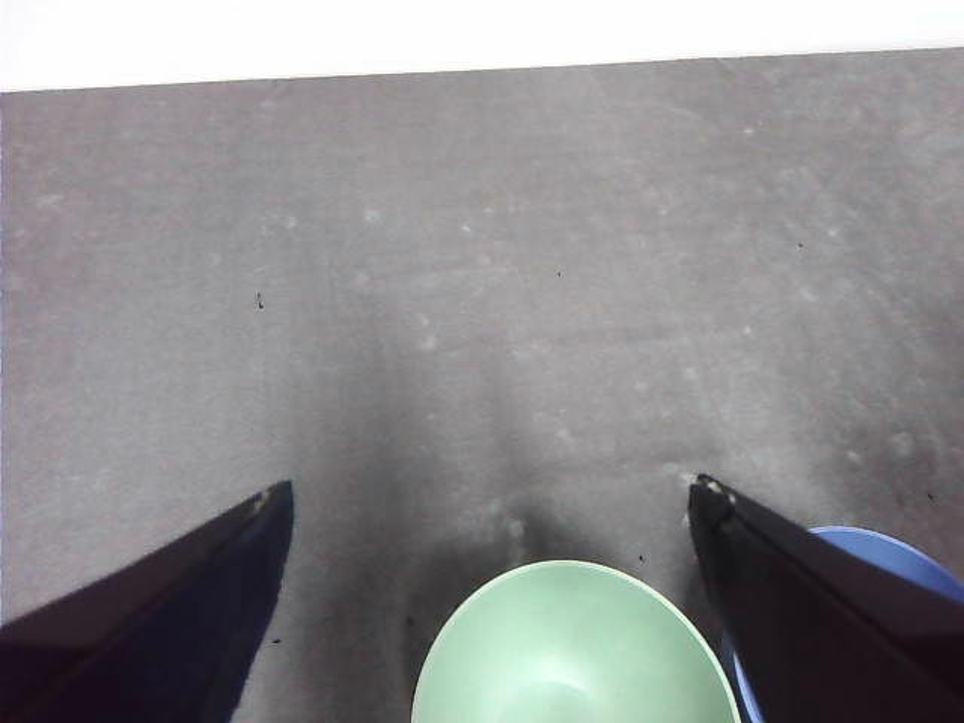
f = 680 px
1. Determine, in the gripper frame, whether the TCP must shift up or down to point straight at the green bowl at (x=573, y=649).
down
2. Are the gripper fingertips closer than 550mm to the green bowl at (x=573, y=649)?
yes
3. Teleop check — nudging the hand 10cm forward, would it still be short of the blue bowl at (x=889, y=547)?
yes
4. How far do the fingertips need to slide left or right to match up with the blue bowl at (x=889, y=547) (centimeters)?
22.4 right
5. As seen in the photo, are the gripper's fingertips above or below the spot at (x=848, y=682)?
above
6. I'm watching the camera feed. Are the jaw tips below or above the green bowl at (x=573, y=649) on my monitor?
above
